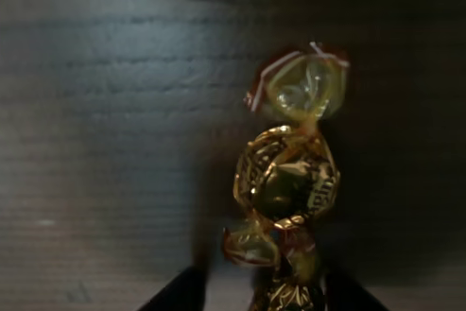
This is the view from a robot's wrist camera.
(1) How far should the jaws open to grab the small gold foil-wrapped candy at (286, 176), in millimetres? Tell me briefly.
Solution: Somewhere near 23 mm.
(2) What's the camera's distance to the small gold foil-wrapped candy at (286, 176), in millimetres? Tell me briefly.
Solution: Maybe 67 mm.
